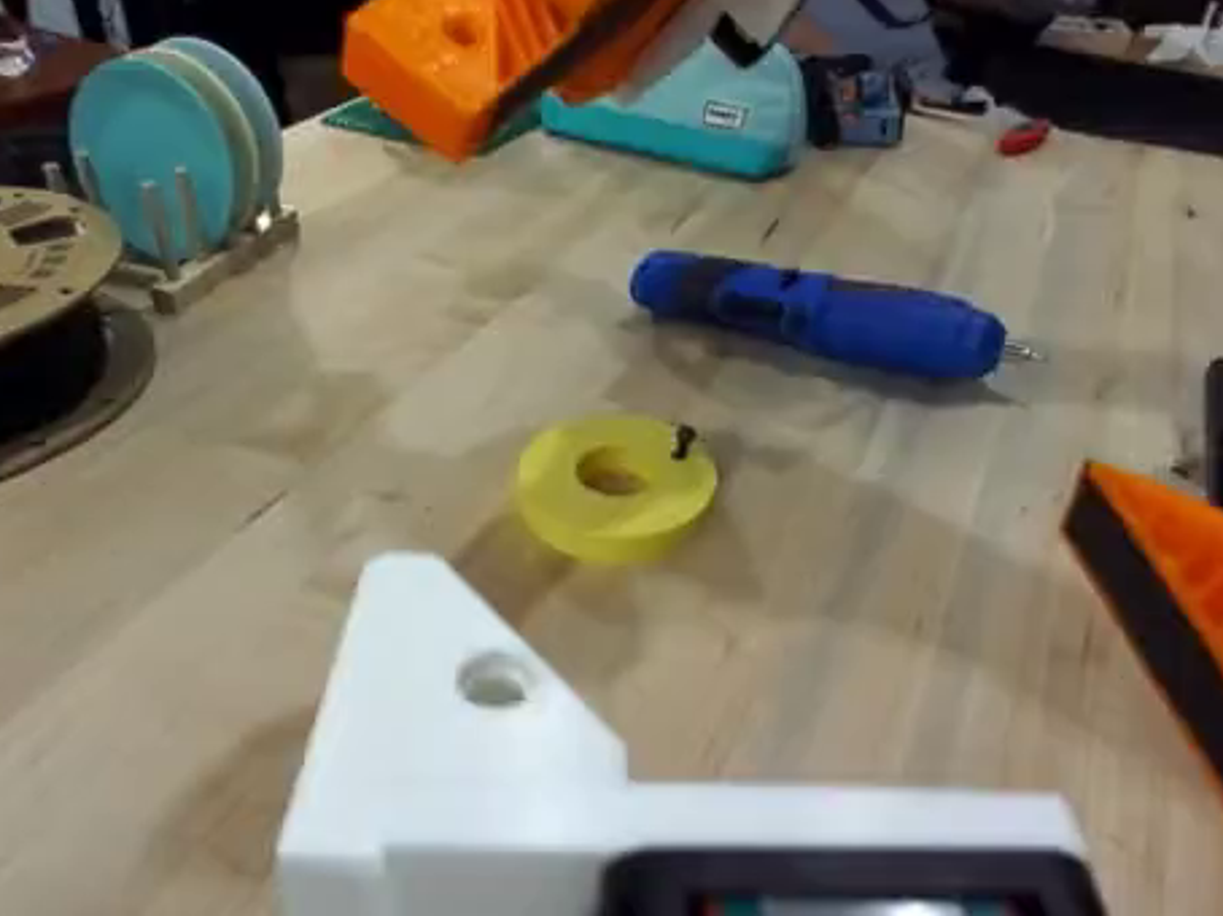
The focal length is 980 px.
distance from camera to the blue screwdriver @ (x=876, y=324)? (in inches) 20.3 inches
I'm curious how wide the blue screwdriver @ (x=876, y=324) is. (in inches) 1.6 inches
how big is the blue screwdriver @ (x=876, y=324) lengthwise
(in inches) 9.1 inches
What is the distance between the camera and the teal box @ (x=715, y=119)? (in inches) 29.5 inches
